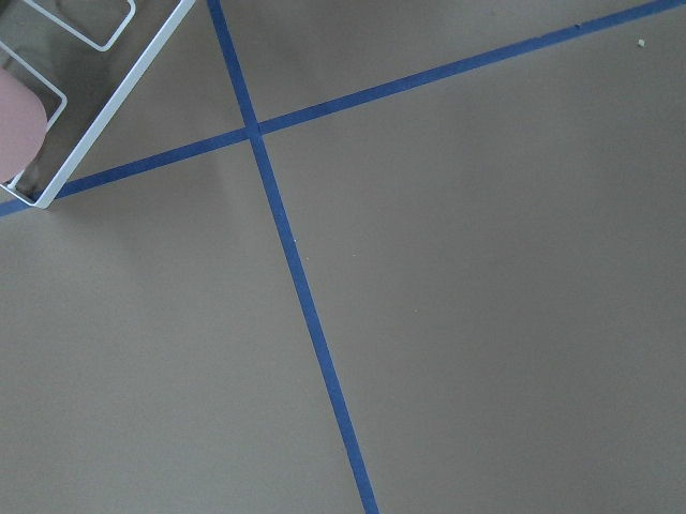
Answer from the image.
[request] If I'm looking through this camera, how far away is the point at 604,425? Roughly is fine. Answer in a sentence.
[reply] The camera depth at the point at 604,425 is 38 cm.
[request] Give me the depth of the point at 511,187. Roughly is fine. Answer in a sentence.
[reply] Relative to the camera, the point at 511,187 sits at a depth of 39 cm.
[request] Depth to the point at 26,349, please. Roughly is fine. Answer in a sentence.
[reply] The estimated depth of the point at 26,349 from the camera is 38 cm.
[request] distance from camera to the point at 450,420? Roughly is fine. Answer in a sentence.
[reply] The estimated depth of the point at 450,420 from the camera is 38 cm.
